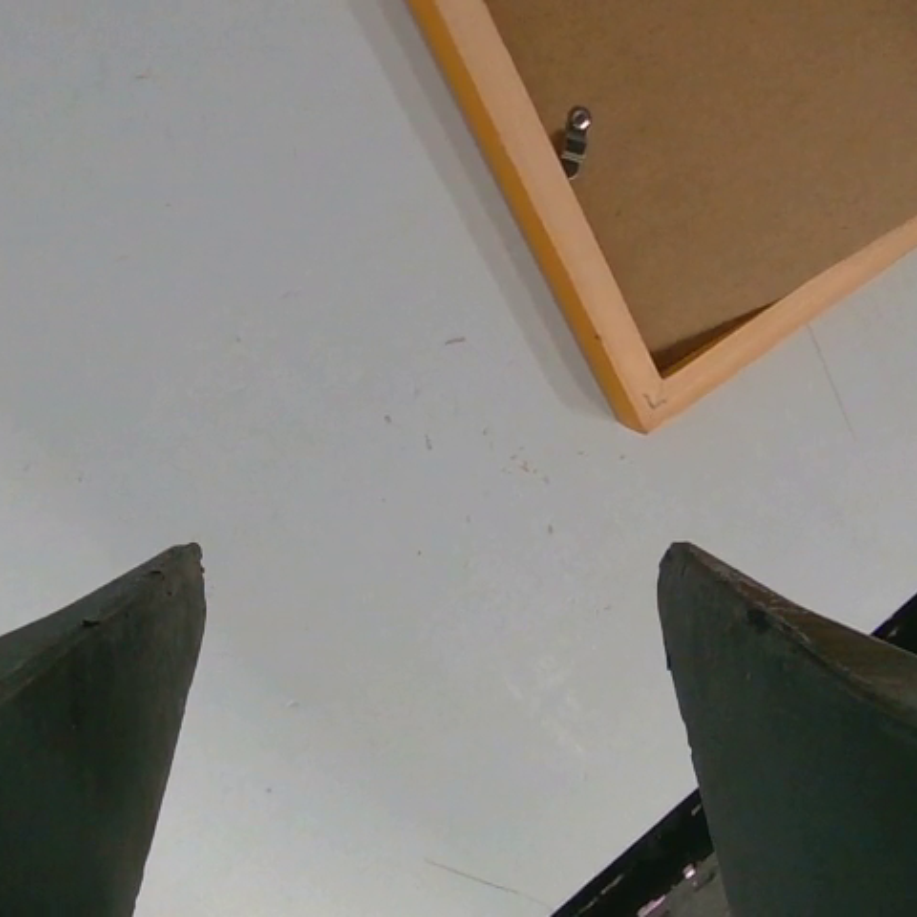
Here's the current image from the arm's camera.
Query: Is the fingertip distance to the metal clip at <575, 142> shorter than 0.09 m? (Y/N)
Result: N
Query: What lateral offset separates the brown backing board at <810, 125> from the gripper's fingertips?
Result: 13.5 cm right
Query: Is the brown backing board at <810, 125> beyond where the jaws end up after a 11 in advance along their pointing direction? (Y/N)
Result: N
